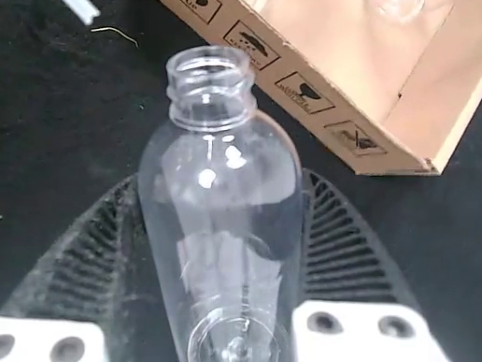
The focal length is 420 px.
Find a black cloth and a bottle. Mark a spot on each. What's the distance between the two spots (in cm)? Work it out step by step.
Black cloth: pixel (43, 108), depth ≈ 18.9 cm
Bottle: pixel (219, 177), depth ≈ 10.7 cm
Gap in the image plane ≈ 8.0 cm
Depth gap = 18.9 − 10.7 = 8.2 cm
Total distance = √(gap in the image plane² + depth gap²) = √(8.0² + 8.2²) = 11.5 cm
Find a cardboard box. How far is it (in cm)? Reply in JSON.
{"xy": [389, 94], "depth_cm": 23.8}
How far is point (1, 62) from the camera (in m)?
0.188
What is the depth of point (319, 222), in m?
0.106
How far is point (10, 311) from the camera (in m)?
0.080
